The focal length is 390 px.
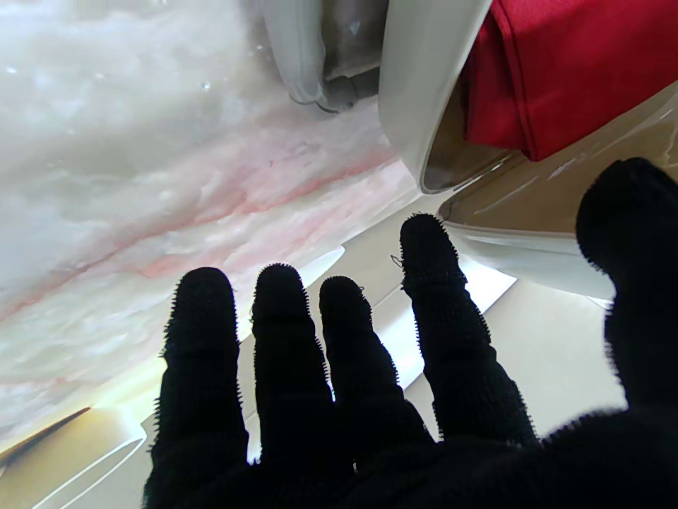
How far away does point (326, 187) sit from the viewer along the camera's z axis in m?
0.288

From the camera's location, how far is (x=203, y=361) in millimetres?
98

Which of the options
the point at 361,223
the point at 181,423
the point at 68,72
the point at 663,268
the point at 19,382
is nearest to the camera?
the point at 663,268

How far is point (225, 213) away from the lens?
24.6 cm

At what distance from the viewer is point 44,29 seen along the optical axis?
0.116 m

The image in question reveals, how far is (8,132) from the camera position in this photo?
0.444 ft

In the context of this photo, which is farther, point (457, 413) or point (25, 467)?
point (25, 467)

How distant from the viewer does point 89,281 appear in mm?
229

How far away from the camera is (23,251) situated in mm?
184

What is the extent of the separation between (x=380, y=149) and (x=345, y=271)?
0.565 feet

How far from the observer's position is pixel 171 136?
17.1cm

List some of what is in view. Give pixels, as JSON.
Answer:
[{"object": "shirt", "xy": [586, 64]}]

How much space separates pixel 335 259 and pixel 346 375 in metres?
0.325

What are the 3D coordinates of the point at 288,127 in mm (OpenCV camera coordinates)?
(-26, -67, 208)

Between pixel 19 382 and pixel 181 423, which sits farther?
pixel 19 382

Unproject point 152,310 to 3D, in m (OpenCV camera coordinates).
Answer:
(-0.136, 0.041, 0.303)

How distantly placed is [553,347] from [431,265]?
328mm

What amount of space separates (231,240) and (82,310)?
95 millimetres
